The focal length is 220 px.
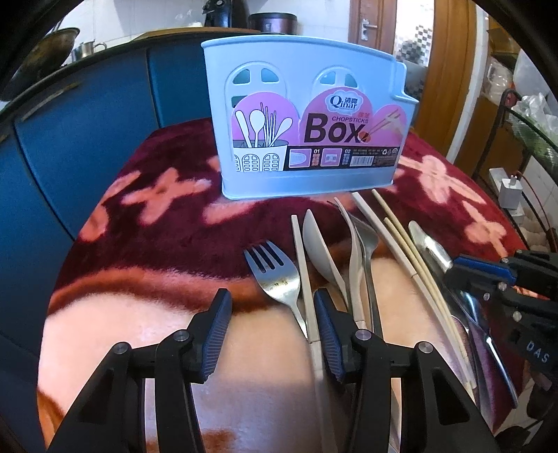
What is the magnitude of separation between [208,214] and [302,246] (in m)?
0.087

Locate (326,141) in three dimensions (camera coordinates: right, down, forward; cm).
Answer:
(4.3, -8.0, 16.2)

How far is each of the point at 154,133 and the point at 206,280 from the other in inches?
14.88

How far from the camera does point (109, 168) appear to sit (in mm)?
408

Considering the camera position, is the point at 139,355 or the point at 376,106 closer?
the point at 139,355

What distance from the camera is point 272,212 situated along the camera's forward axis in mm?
175

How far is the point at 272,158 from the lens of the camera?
0.554 feet

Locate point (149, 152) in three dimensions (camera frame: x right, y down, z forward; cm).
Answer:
(-19.9, -13.8, 28.2)

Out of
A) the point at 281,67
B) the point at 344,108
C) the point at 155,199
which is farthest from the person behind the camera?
the point at 155,199

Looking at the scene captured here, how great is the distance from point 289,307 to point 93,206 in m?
0.562

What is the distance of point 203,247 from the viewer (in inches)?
5.80

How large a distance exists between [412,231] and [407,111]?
0.376 feet

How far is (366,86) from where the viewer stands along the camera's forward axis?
126 millimetres

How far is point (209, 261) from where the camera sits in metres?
0.139

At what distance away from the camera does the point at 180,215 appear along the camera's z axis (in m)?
0.174

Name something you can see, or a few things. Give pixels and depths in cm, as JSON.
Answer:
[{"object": "steel fork", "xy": [275, 275], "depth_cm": 12.3}, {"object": "fuzzy worktop", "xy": [139, 223], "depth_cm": 16.7}]

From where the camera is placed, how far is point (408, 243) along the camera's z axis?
145mm

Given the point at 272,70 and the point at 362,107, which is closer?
the point at 272,70
